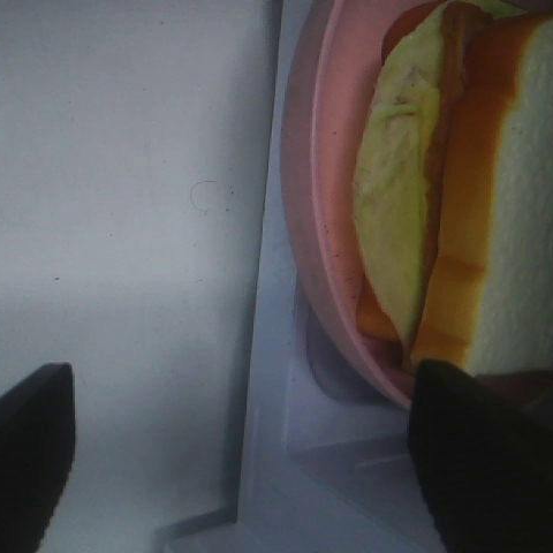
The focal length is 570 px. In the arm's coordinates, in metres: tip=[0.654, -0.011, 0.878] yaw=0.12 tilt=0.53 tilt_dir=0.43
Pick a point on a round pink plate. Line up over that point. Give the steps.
Round pink plate: pixel (330, 150)
Going straight down, the gripper lands at: (77, 273)
Offset right in the picture ≈ 0.085 m
Offset up in the picture ≈ 0.049 m
Picture right, in the arm's axes = (cos(yaw), sin(yaw)) = (cos(0.12), sin(0.12)) = (0.993, 0.120)
Picture up, in the arm's axes = (-sin(yaw), cos(yaw)) = (-0.120, 0.993)
Move = offset right · picture right + offset up · picture up = 0.085 · (0.993, 0.120) + 0.049 · (-0.120, 0.993) = (0.079, 0.059) m
New position = tip + move = (0.654, -0.011) + (0.079, 0.059) = (0.733, 0.048) m
Length of the move = √(0.079² + 0.059²) = 0.099 m
Lined up before the move (within 0.02 m)? 0.099 ≥ 0.02, so no
